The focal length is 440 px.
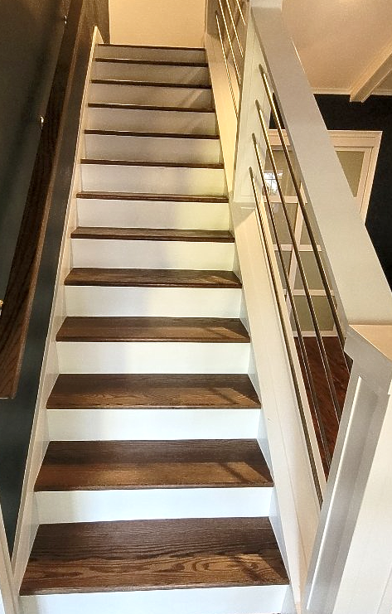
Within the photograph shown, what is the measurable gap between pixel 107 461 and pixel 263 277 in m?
0.90

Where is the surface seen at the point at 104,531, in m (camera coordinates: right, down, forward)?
(-0.29, 0.72, 1.43)

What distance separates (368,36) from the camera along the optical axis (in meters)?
2.75

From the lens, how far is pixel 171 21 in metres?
4.38

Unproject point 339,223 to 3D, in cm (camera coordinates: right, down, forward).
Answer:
(34, -20, 102)

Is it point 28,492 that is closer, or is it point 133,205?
point 28,492

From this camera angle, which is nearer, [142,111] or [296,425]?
[296,425]

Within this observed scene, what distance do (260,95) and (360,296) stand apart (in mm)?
1181

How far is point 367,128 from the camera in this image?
3.73 m

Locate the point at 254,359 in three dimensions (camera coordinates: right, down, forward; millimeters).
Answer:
(222, 198, 1646)

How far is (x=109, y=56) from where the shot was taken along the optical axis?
3.02 meters

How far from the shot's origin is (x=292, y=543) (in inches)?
49.9

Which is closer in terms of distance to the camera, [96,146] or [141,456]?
[141,456]

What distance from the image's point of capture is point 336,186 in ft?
3.56

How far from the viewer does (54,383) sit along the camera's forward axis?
166 cm

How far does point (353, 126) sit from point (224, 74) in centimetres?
158

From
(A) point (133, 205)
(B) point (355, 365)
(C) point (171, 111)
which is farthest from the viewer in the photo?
(C) point (171, 111)

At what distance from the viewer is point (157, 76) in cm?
284

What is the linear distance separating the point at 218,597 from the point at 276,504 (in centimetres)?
31

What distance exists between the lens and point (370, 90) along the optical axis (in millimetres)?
3313

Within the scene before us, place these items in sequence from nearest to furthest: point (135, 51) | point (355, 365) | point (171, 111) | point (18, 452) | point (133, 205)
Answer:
point (355, 365) < point (18, 452) < point (133, 205) < point (171, 111) < point (135, 51)

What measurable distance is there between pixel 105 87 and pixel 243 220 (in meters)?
1.31

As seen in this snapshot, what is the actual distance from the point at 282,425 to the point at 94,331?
0.79 metres
